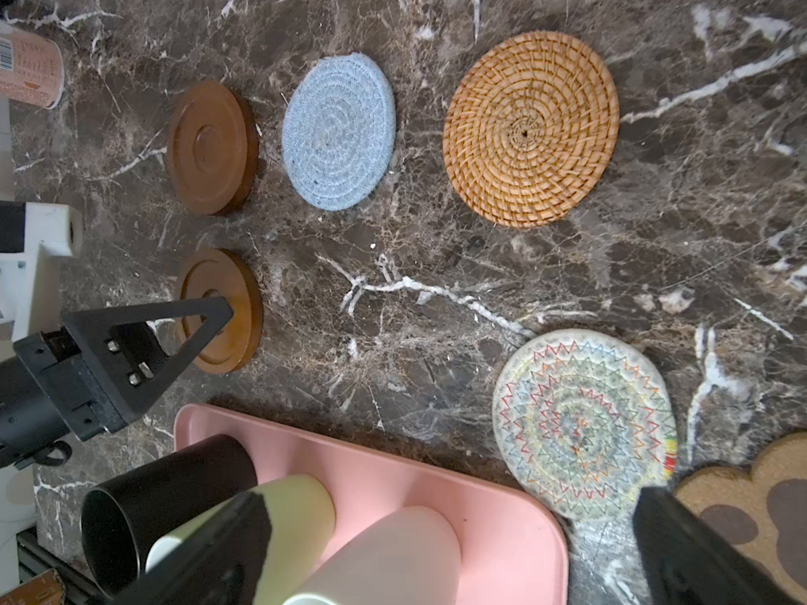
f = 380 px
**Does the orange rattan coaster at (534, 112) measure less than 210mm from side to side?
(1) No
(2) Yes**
(2)

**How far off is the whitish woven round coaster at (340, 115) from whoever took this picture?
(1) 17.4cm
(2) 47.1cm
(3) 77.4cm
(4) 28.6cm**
(4)

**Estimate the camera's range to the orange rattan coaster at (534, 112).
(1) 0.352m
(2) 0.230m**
(2)

